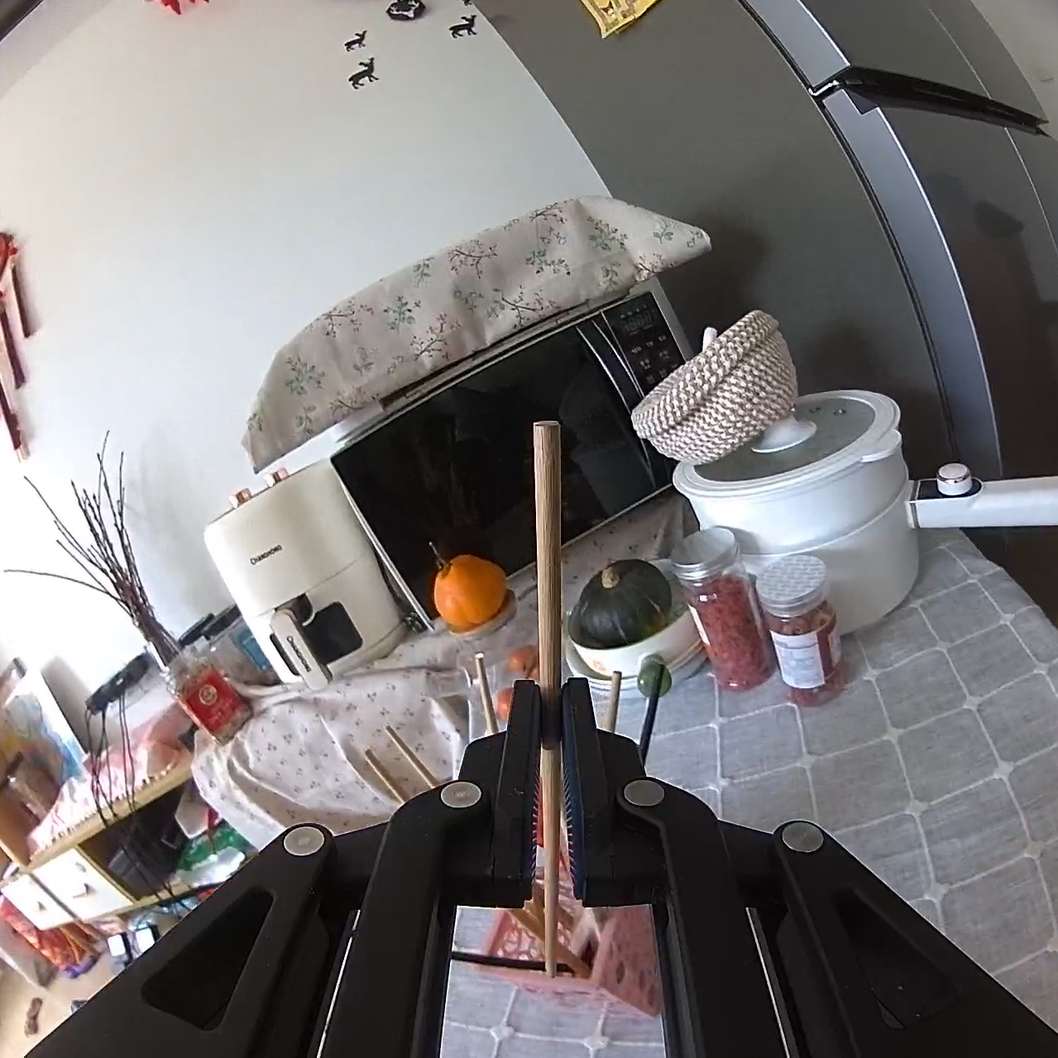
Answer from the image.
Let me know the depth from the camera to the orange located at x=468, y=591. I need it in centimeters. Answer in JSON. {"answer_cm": 51.0}
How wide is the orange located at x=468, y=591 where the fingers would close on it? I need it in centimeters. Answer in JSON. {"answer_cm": 8.0}
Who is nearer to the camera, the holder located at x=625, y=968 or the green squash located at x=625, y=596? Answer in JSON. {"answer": "holder"}
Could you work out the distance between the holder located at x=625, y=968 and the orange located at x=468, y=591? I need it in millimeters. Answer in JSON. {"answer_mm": 376}
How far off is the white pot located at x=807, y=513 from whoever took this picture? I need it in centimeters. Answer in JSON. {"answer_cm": 36.3}
